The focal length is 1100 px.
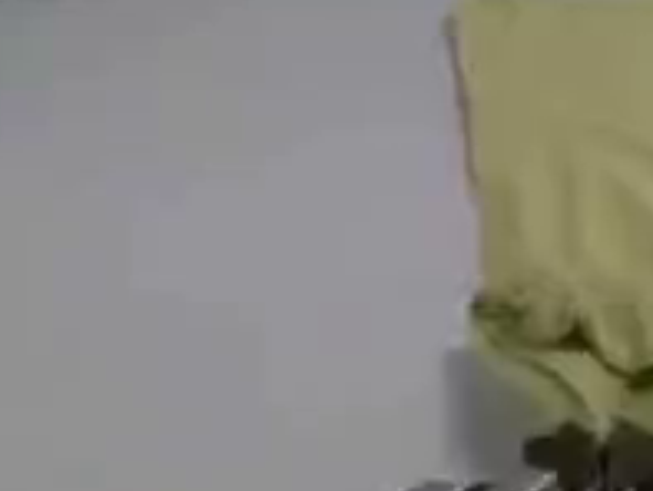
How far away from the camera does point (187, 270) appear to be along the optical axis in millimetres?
308

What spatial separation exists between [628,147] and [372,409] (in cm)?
13.4

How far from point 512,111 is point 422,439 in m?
0.154

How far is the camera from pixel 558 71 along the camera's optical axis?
383mm

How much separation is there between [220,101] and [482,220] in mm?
135

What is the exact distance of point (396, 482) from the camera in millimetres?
227

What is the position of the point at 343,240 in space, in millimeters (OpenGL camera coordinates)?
(6, 2, -310)

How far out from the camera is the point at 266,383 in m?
0.261

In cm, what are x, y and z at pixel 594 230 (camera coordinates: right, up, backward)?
(7.3, 0.4, -29.1)

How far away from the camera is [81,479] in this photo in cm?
24.2

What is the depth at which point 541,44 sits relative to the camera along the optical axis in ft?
1.319

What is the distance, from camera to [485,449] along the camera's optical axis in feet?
0.764

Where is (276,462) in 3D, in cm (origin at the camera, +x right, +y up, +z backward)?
(-0.9, -4.5, -23.7)

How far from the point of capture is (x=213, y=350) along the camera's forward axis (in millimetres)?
275

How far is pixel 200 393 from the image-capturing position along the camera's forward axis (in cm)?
26.1

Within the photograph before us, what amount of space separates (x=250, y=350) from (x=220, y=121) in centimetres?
13.6
